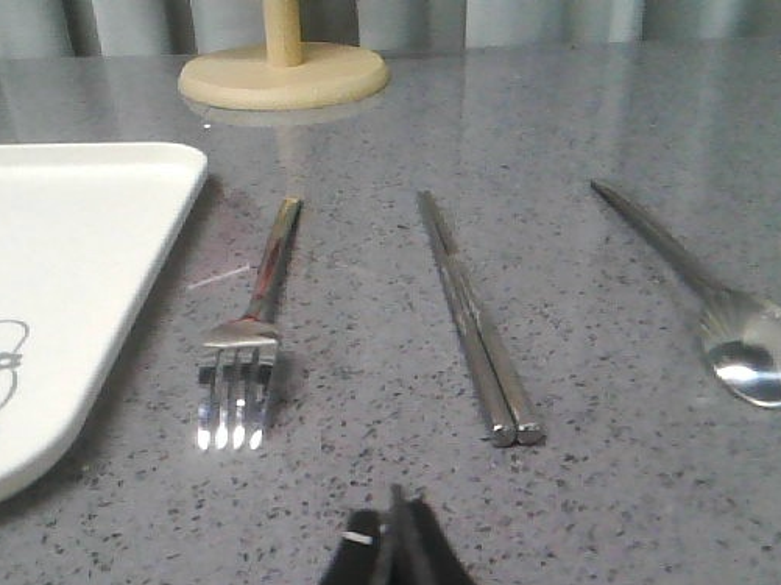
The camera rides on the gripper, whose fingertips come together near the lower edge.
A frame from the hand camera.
Input: Does the spoon at (761, 350) sit on the left-hand side of the gripper in this picture?
Output: No
Input: Compared with the jaws, is the tray at (27, 250) on the left or the right? Tell me briefly.
Output: Left, I think.
Input: Checking alignment with the handle at (272, 269): does the arm go left or right? Tell me briefly.
Output: Hmm, left.
Input: how much to nudge the hand left or right for the silver fork at (237, 370)
(in millimeters) Tell me briefly.
Output: It comes to 49 millimetres to the left.
Input: tcp to the tray at (27, 250) along the approach axis, how far
(in millimeters) Tell me briefly.
Output: 225 millimetres along the approach axis.
